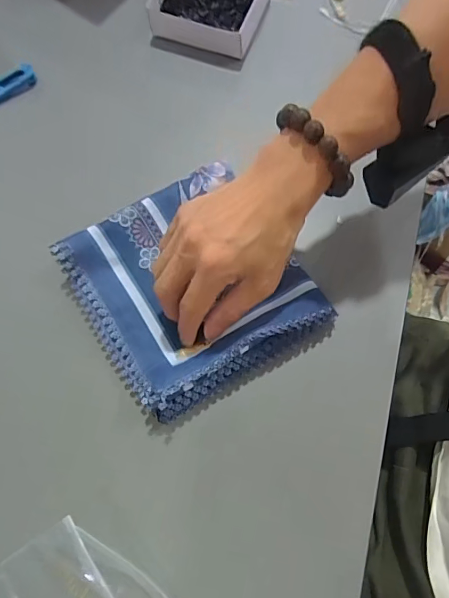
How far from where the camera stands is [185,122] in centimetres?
53.1

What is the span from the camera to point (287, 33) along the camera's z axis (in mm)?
553

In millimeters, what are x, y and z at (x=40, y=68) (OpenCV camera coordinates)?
(-192, -230, 535)

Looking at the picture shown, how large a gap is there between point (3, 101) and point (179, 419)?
385 mm

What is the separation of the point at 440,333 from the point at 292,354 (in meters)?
0.269

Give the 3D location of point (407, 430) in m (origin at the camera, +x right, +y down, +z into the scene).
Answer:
(0.197, 0.144, 0.419)

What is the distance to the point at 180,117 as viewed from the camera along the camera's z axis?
1.738 ft

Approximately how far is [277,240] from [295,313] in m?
0.069

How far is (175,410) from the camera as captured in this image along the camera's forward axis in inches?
13.60

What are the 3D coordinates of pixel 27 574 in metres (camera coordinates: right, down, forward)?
(-0.156, 0.221, 0.307)

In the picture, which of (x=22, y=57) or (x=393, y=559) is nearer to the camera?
(x=393, y=559)

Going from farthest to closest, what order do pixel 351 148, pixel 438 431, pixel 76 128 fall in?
pixel 76 128 > pixel 438 431 > pixel 351 148

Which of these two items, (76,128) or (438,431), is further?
(76,128)

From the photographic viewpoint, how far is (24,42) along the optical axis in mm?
554

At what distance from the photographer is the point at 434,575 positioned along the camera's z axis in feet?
1.189

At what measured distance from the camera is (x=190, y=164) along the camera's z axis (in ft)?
1.795

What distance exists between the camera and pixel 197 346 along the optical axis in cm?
36.6

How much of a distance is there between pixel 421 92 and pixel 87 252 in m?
0.288

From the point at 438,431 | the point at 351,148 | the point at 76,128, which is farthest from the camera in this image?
the point at 76,128

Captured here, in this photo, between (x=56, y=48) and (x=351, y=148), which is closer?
(x=351, y=148)

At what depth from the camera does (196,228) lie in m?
0.322

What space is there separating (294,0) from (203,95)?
154 millimetres

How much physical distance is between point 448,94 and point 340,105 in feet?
0.277
